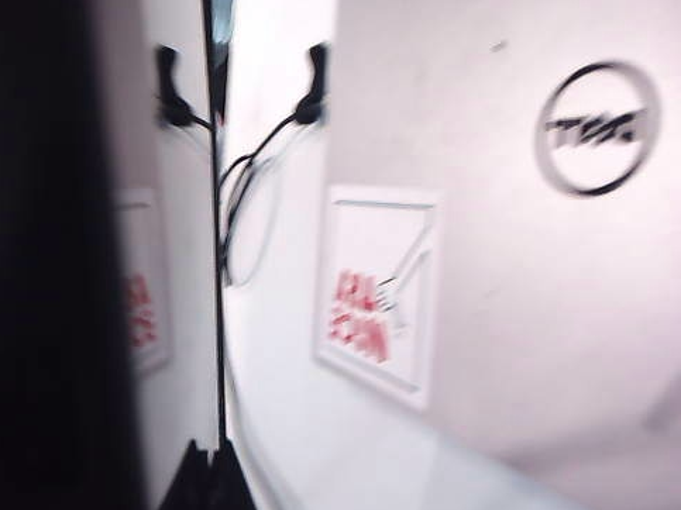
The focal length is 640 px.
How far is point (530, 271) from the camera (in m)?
0.217
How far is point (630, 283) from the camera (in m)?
0.184
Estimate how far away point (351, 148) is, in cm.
32.4
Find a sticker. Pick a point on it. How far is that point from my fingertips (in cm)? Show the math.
Where the fingertips would meet: pixel (189, 469), depth ≈ 9.6 cm
Sticker: pixel (377, 282), depth ≈ 29.8 cm
Ahead = object depth - fingertip depth = 29.8 - 9.6 = 20.2 cm
Right of the fingertips ≈ 6.8 cm
Down from the fingertips ≈ -0.8 cm
Straight-line distance = sqrt(ahead^2 + right^2 + down^2) = sqrt(20.2^2 + 6.8^2 + (-0.8)^2) = 21.3 cm
